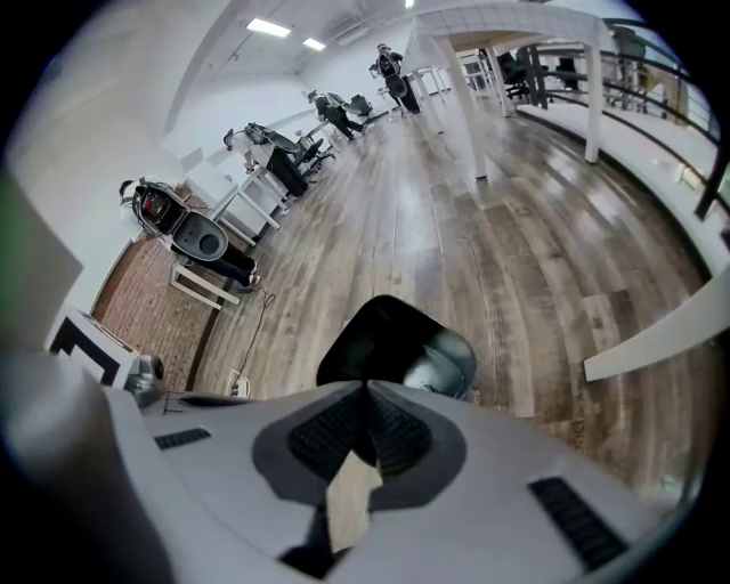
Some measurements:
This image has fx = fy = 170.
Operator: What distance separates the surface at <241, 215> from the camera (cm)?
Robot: About 213.3 cm.
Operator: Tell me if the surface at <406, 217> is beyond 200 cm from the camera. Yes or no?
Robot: No.
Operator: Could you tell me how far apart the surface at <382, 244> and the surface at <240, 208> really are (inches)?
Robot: About 104.4 in.
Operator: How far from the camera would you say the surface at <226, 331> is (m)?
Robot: About 1.441 m.
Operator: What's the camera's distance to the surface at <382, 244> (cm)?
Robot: About 79.0 cm.
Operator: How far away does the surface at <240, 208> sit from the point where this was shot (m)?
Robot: About 2.112 m.
